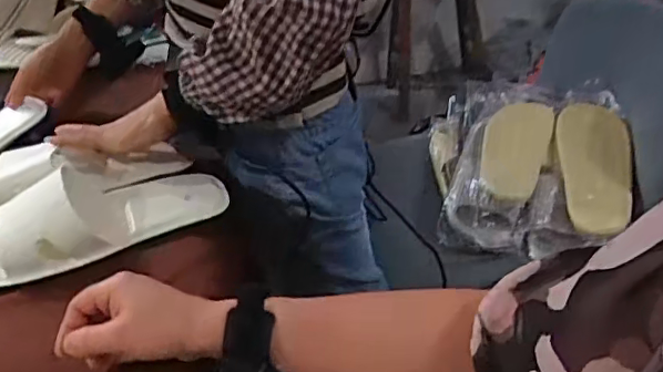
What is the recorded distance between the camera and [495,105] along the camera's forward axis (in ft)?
3.76

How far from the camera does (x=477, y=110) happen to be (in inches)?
45.04

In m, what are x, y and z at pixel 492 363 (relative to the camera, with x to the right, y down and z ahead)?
(0.106, 0.117, 0.407)

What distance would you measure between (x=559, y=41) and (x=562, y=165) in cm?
28.6

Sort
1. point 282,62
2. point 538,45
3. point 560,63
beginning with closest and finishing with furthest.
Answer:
point 282,62 → point 560,63 → point 538,45

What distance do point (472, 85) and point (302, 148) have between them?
54.4cm

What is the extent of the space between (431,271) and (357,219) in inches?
8.42

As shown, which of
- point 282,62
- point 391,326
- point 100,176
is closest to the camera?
point 391,326

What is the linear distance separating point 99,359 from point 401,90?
2102 mm

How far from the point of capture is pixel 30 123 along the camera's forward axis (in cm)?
81.7

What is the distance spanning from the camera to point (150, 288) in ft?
1.61

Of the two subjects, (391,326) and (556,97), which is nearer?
(391,326)

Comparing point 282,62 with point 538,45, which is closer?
point 282,62

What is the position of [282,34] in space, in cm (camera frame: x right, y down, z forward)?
(-4.5, -13.7, 56.4)

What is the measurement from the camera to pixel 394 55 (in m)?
2.42

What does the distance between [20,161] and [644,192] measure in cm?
84.6

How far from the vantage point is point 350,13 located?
0.56 m

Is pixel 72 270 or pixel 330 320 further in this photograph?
pixel 72 270

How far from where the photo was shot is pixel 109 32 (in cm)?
87.0

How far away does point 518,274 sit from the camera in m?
0.42

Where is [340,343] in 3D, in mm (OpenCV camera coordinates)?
(7, 121, 475)

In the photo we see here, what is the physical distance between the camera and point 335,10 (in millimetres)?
539

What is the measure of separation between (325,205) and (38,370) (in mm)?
368
